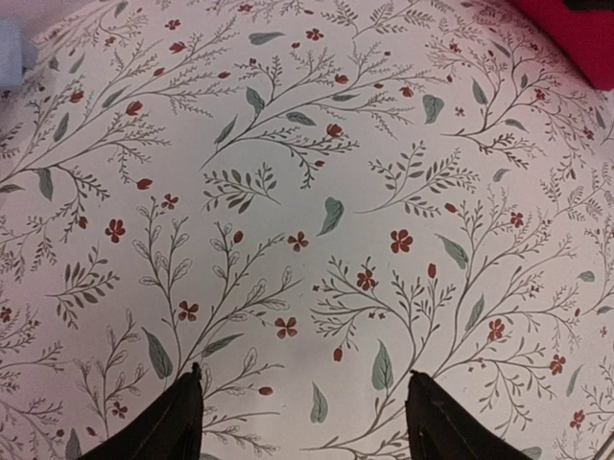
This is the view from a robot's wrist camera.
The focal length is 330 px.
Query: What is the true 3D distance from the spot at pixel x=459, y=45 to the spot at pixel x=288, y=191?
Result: 24.1 cm
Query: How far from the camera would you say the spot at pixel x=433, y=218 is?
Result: 21.7 cm
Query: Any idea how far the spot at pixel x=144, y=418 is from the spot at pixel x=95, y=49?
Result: 34.8 cm
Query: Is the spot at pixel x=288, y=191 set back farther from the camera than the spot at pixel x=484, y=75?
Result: No
